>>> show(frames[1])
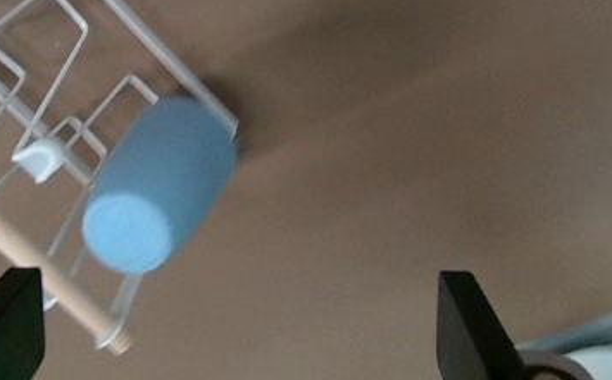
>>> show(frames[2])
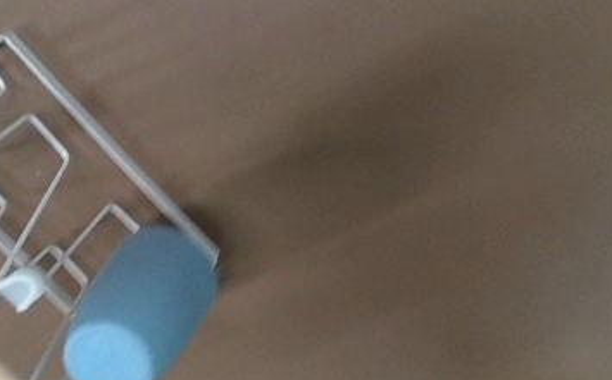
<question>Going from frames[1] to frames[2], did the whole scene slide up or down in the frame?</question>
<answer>down</answer>
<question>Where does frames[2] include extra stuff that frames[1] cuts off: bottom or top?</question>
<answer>top</answer>
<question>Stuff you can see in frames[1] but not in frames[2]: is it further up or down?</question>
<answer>down</answer>
